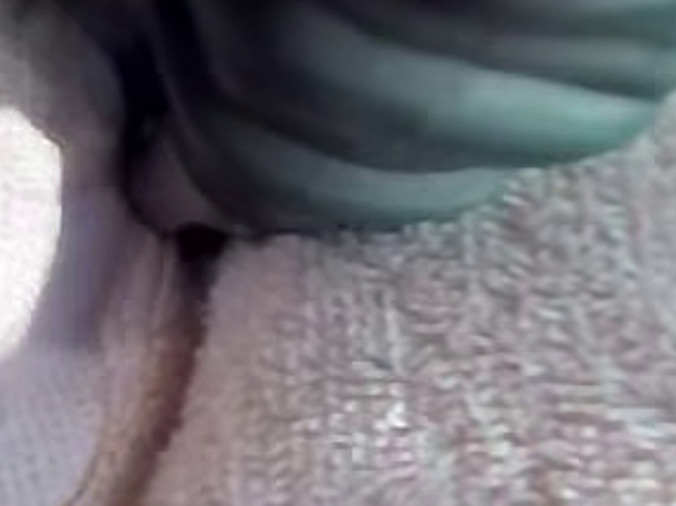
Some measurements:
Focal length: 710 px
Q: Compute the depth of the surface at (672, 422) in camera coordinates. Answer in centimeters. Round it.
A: 9
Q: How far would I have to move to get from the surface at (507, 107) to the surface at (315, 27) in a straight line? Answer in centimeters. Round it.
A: 2
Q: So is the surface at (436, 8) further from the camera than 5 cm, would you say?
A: Yes.
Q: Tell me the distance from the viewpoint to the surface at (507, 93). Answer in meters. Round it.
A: 0.08
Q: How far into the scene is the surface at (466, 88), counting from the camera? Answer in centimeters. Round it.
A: 8
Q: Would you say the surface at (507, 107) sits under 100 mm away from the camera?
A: Yes.
